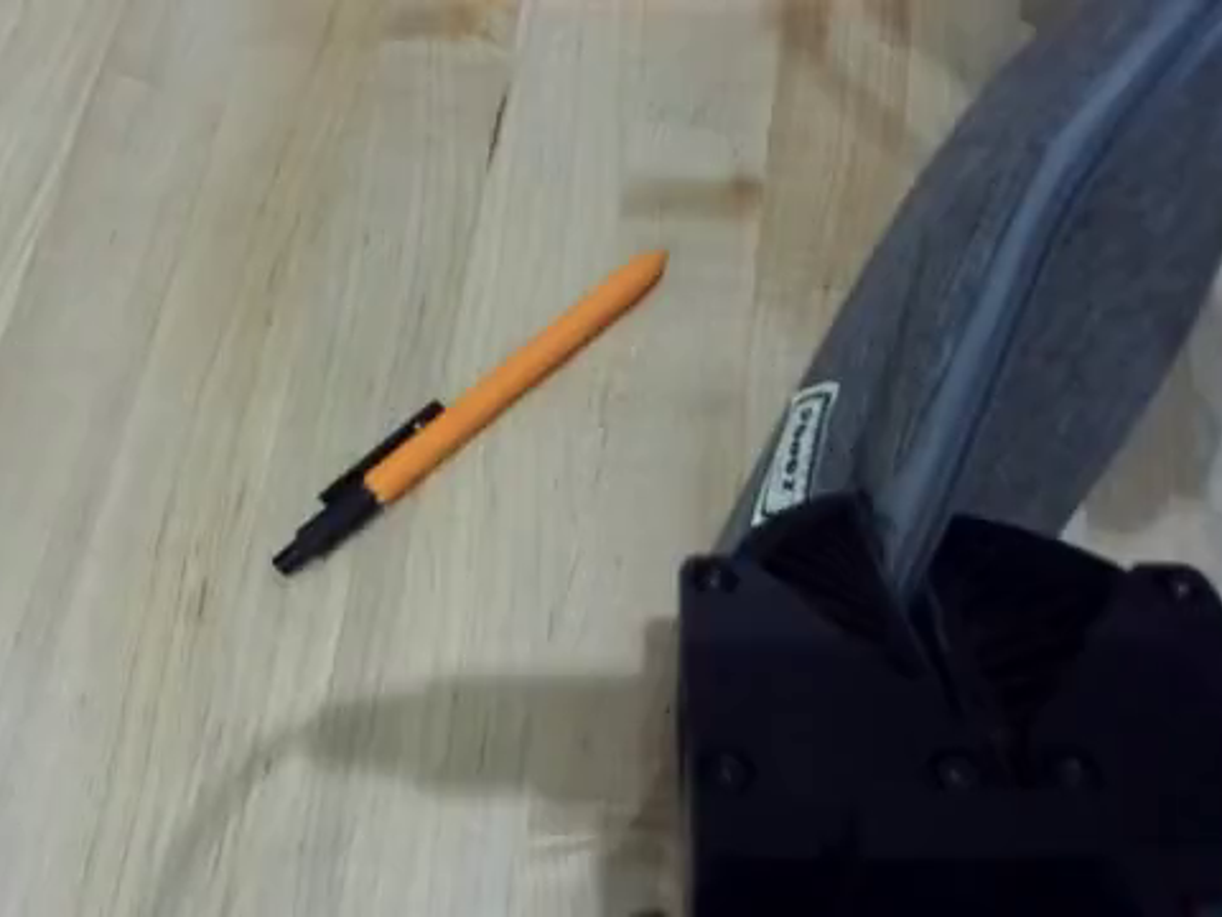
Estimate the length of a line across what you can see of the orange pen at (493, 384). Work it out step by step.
True size ≈ 14.3 cm
Edge pixels: (276, 563), (655, 253)
Size in the image = sqrt((655 - 276)^2 + (563 - 253)^2) = 490 px
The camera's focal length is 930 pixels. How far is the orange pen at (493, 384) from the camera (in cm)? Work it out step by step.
Depth = focal length * true size / size in the image = 930 * 14.3 / 490 = 27.1 cm
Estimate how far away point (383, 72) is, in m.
0.318
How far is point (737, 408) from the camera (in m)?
0.281
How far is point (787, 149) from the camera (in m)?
0.310
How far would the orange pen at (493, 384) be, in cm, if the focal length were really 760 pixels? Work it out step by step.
Depth = focal length * true size / size in the image = 760 * 14.3 / 490 = 22.2 cm
